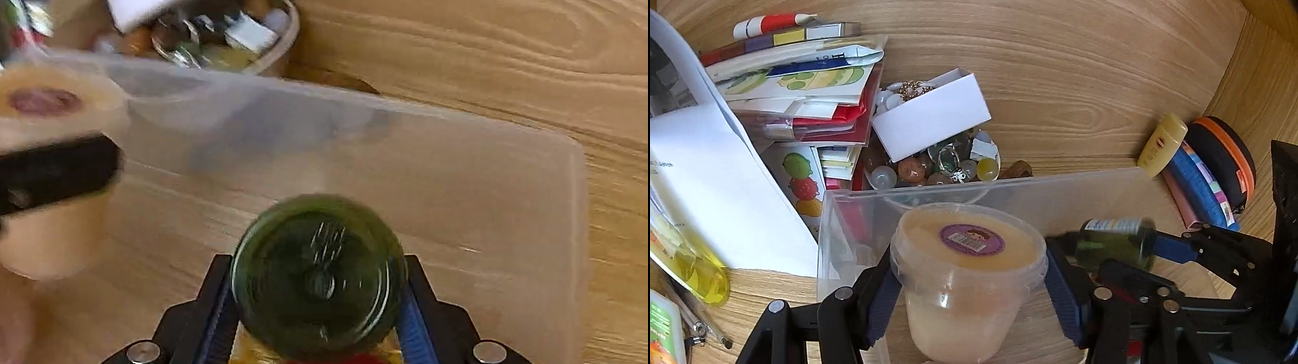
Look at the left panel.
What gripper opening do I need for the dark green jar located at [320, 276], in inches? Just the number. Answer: 1.6
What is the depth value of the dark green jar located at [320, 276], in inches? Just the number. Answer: 4.0
